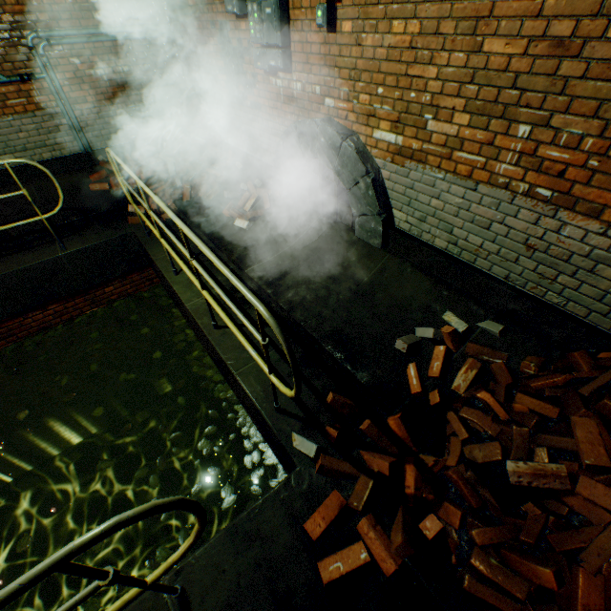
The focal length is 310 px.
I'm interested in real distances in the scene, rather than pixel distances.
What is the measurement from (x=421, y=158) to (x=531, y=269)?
4.60 feet

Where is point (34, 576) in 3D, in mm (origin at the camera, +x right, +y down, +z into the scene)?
(-832, 832, 939)

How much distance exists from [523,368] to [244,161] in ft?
17.3

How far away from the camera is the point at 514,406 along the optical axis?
2377mm

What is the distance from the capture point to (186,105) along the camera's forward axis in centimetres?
615

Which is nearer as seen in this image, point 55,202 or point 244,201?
point 244,201

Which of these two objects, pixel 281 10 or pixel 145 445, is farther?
pixel 145 445

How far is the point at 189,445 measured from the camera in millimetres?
7254

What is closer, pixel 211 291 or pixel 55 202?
pixel 211 291

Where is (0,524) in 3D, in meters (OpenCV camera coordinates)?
(-6.08, 4.37, 6.09)

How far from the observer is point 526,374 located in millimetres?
2521

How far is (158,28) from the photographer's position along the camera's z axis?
5.56 m

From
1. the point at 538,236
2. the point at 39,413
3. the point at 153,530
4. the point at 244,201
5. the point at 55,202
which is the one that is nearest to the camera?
the point at 538,236

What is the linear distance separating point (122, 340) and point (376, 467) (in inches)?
225

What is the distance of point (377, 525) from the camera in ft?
6.68

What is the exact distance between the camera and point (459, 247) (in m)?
3.01

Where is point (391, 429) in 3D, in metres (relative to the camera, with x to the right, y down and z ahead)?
(0.71, 1.01, 2.51)

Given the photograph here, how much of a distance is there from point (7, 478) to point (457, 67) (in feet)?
32.3

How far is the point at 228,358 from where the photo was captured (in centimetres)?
313

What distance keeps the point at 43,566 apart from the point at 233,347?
2306 mm

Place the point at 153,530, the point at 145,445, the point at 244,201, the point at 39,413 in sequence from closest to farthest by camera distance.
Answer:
the point at 244,201 → the point at 39,413 → the point at 153,530 → the point at 145,445

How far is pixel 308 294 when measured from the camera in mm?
3604

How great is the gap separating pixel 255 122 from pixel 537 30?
13.0 ft
